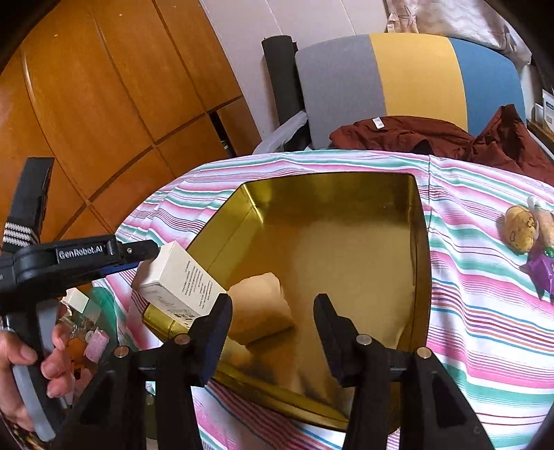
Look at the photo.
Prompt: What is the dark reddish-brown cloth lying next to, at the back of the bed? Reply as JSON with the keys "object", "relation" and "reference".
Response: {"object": "dark reddish-brown cloth", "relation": "next to", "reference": "grey, yellow and blue headboard"}

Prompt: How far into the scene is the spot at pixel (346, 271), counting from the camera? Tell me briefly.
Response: About 22.4 centimetres from the camera.

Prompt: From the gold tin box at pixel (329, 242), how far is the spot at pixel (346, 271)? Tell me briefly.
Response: It comes to 5.1 centimetres.

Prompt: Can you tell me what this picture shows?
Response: A gold-coloured open container holding a tan item and a white box sits on a striped bed cover, with black gripper fingers in front, a hand holding a black device at the left, and a colourful headboard behind.

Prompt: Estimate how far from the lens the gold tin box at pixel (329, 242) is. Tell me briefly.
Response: 26.3 centimetres or so.

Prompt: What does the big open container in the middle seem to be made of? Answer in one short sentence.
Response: It seems to be made of shiny, gold-coloured metal.

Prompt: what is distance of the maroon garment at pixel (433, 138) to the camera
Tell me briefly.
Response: That's 56.6 centimetres.

